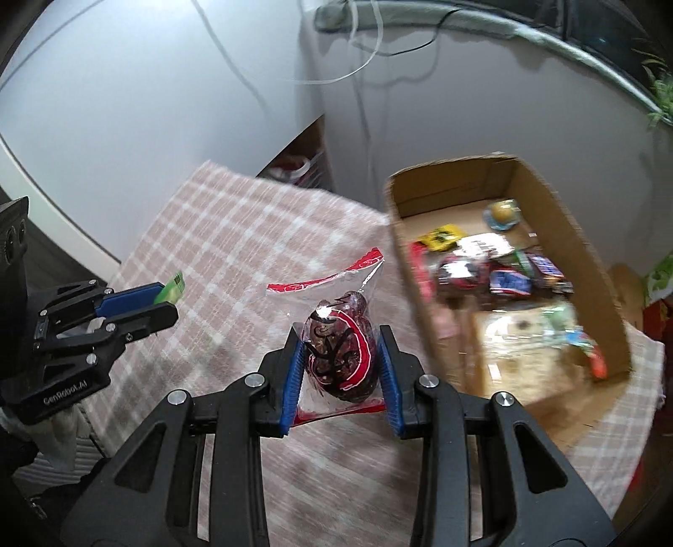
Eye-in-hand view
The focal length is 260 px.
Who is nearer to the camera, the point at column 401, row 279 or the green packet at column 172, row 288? The green packet at column 172, row 288.
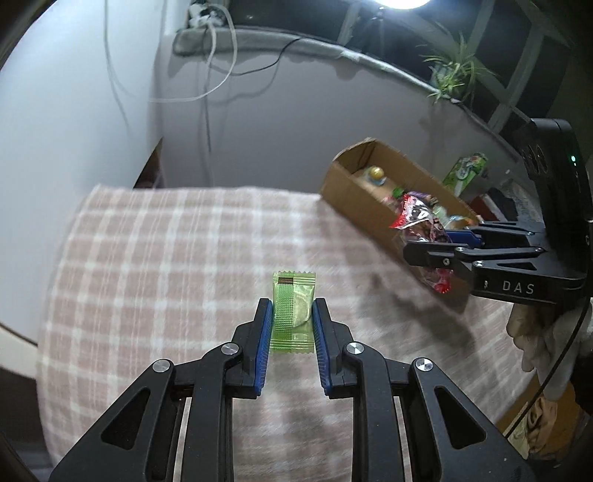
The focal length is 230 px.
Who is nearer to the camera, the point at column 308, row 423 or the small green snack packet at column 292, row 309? The small green snack packet at column 292, row 309.
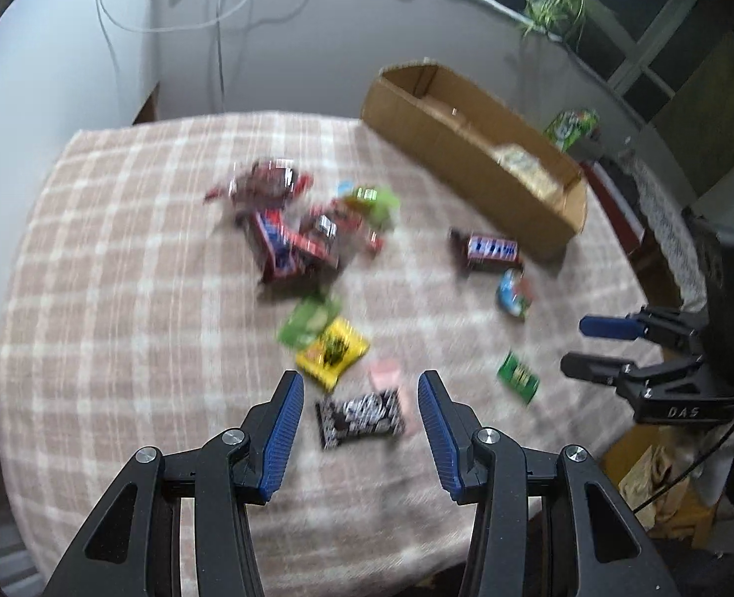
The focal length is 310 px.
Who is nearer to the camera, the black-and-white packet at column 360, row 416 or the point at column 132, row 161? The black-and-white packet at column 360, row 416.
